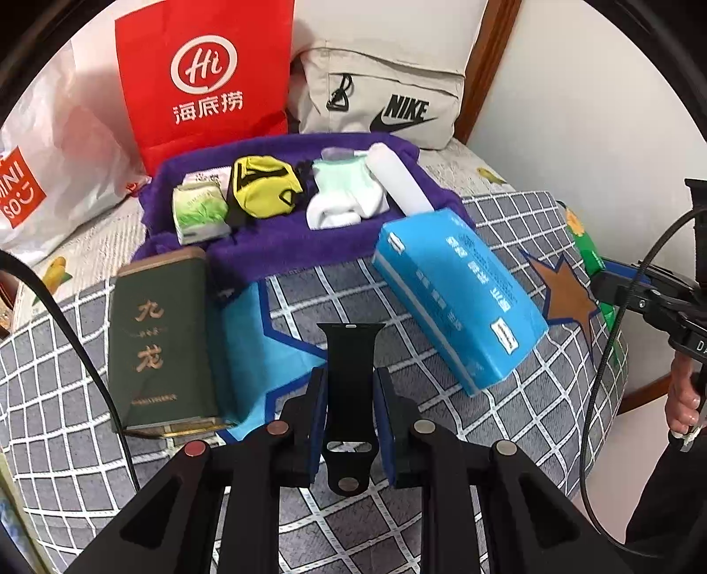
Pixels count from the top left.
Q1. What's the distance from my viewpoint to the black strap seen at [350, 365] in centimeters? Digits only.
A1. 12.4

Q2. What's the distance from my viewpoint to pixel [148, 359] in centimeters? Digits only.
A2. 12.4

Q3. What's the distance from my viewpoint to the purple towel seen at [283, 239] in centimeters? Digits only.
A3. 21.1

